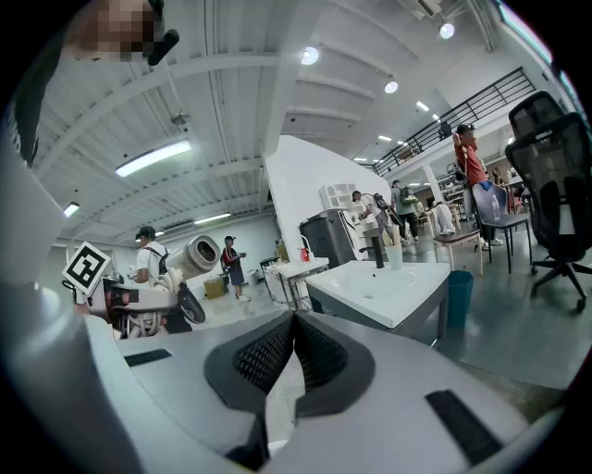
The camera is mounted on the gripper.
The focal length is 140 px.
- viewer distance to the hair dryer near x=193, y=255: 0.2 metres
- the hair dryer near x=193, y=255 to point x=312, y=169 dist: 3.6 metres
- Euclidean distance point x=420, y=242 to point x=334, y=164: 2.9 metres
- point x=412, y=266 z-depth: 0.5 metres
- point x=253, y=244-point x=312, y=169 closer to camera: point x=312, y=169
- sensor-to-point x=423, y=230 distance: 3.7 metres
